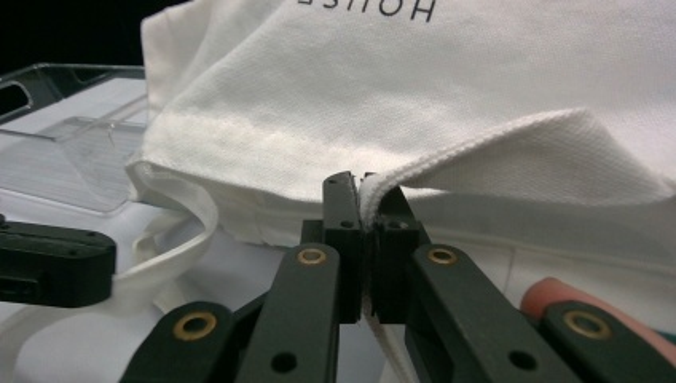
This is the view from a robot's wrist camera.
Q: Which of the two, point [520, 85] or point [98, 189], is further from the camera?
A: point [98, 189]
Q: Which of the two, point [587, 77] or point [375, 300], is further from the camera?
A: point [587, 77]
Q: Which of the two, point [503, 115] or point [45, 332], is further from the camera?
A: point [45, 332]
Q: Depth to point [375, 221], please. Report lengths in cm. Number only.
A: 8.4
